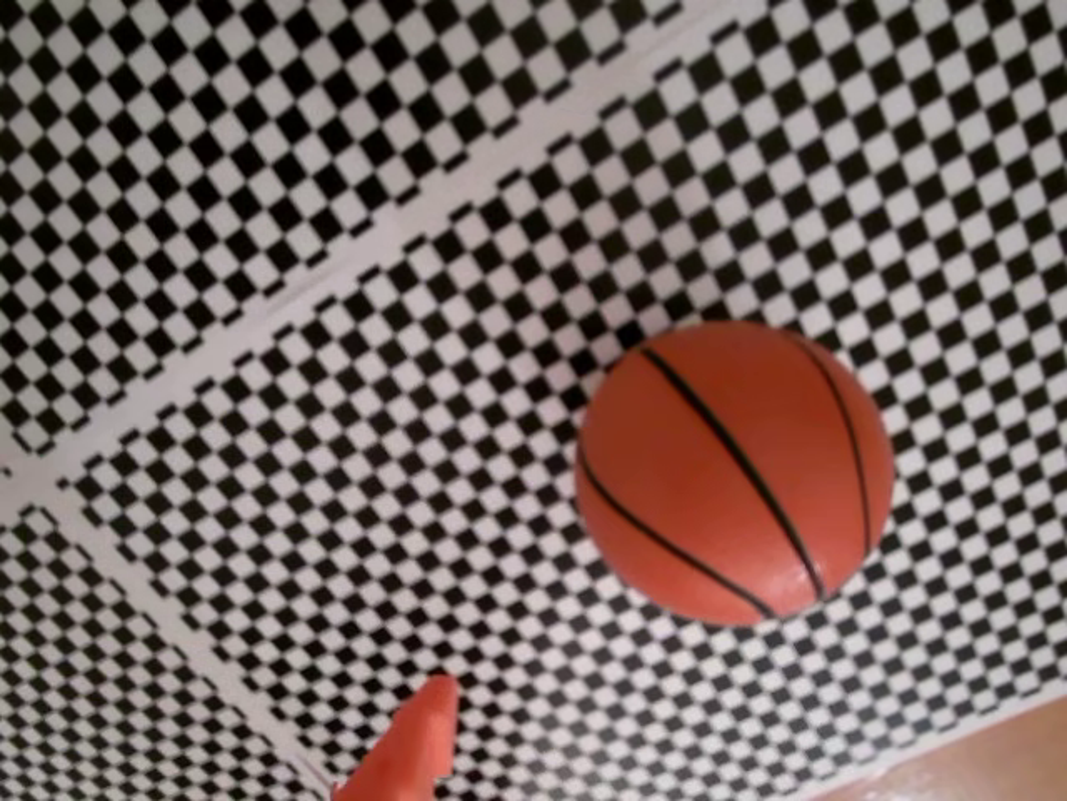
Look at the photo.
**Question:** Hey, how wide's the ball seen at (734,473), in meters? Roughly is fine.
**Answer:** ~0.06 meters

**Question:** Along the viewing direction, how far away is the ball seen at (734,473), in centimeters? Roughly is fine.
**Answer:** ~10 centimeters

